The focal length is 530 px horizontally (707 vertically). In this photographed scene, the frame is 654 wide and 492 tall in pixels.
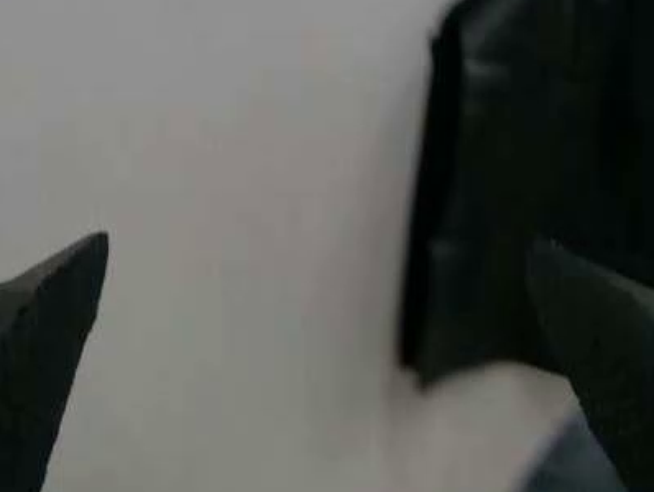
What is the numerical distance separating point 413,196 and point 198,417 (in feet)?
0.85

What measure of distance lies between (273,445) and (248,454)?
26 millimetres

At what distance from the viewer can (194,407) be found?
0.51m

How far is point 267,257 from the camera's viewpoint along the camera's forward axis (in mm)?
497

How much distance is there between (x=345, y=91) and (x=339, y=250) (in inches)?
4.46

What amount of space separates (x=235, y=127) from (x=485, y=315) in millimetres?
279

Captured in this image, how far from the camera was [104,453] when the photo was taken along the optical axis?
1.605ft

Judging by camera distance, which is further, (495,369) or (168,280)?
(495,369)

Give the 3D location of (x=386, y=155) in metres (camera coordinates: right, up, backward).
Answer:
(0.055, 0.063, -0.514)

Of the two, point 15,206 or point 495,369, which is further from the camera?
point 495,369

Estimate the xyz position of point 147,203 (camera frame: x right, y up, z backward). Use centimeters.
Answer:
(-15.6, 2.7, -45.0)

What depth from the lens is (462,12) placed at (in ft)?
1.51

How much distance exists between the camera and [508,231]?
0.53 meters

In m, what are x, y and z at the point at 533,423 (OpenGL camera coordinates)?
(0.241, -0.157, -0.655)

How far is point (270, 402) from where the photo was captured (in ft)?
1.75

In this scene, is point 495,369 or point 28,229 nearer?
point 28,229

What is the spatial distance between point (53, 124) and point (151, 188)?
0.09 m

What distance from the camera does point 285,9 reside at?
0.45 meters

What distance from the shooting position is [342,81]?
0.48 metres

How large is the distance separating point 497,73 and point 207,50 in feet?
0.80

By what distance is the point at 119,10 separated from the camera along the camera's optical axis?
1.341 ft
